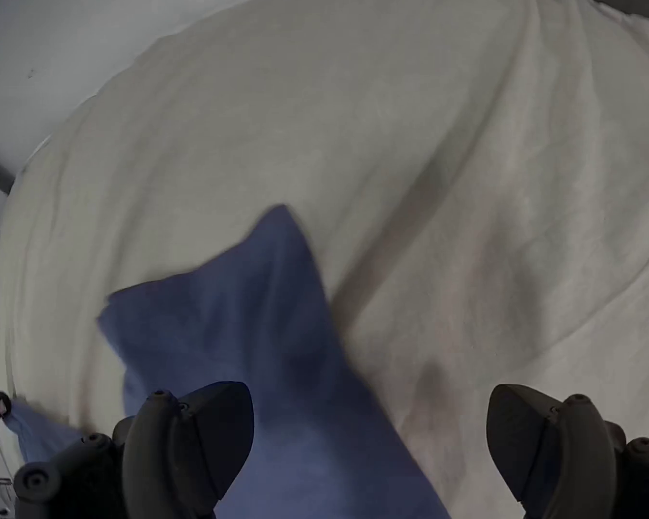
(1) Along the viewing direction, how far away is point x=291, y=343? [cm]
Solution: About 12.4cm.
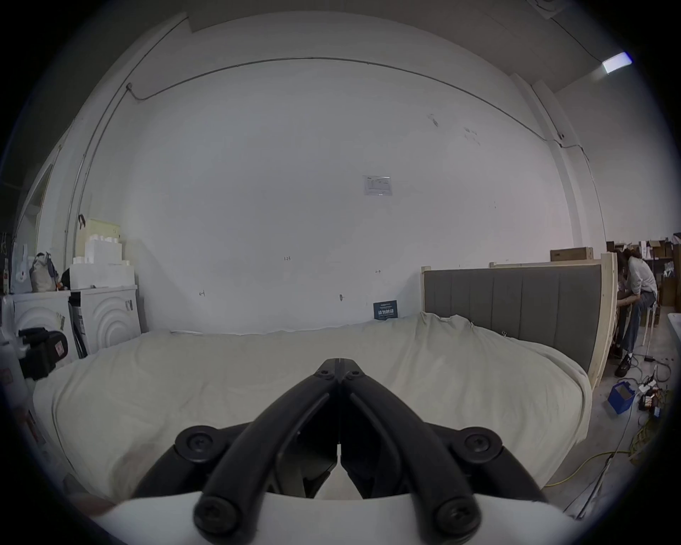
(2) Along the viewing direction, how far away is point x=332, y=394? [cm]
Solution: About 7.7cm.
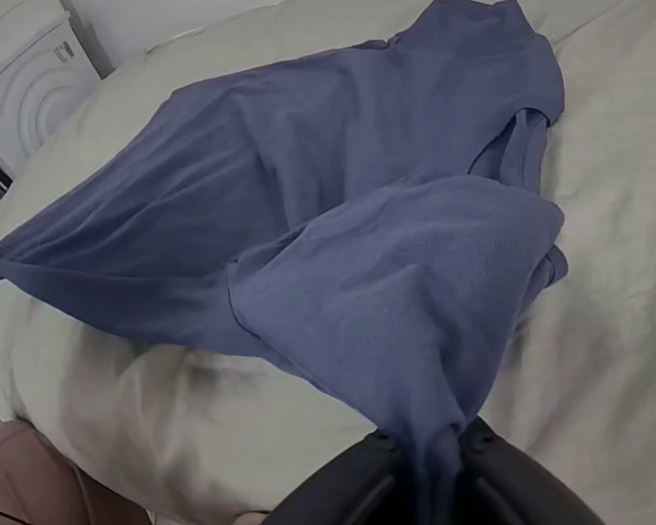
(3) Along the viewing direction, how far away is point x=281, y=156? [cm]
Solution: About 36.4cm.
